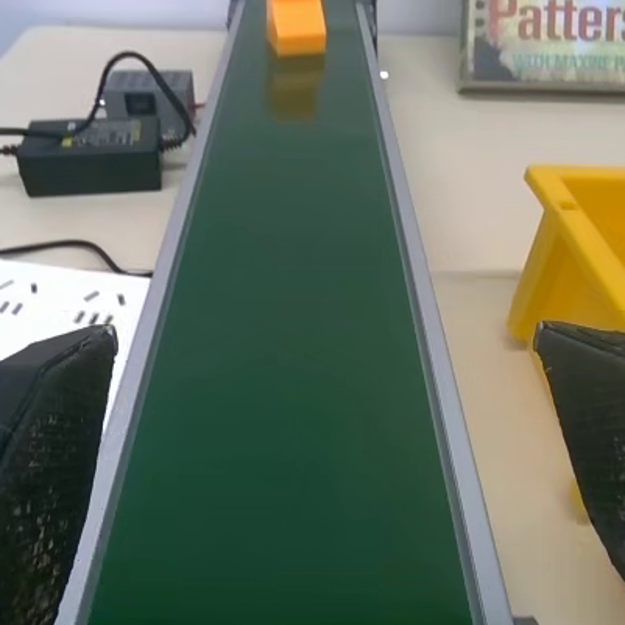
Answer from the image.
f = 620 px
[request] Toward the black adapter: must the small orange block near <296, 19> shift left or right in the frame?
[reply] left
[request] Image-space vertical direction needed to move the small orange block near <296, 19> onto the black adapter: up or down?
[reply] down
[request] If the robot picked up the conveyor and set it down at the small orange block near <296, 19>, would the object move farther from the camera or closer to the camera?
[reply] farther
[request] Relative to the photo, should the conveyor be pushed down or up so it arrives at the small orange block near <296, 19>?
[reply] up
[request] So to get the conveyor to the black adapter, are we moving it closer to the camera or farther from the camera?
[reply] farther
